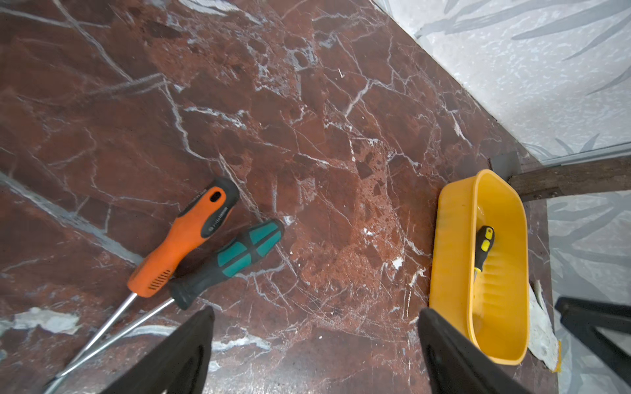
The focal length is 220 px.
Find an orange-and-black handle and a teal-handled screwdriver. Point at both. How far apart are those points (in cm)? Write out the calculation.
Orange-and-black handle: at (202, 216), depth ≈ 17.2 cm
Teal-handled screwdriver: at (253, 244), depth ≈ 18.8 cm
Offset across the image ≈ 4.2 cm
Depth offset = 18.8 − 17.2 = 1.6 cm
Total distance = √(offset across the image² + depth offset²) = √(4.2² + 1.6²) = 4.5 cm
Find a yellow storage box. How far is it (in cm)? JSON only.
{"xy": [485, 309], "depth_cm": 37.8}
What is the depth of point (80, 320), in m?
0.153
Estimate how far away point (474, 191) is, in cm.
30.7
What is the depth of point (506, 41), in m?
0.408
